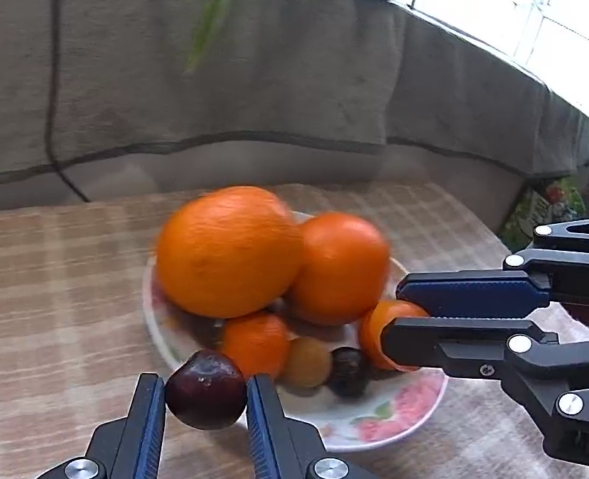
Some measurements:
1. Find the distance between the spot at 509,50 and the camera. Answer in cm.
Approx. 178 cm
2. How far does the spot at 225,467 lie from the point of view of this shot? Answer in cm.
Approx. 18 cm
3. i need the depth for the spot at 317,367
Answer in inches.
Approx. 8 in
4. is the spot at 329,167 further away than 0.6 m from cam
No
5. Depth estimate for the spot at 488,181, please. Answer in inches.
Approx. 27 in
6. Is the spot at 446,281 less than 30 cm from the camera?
Yes
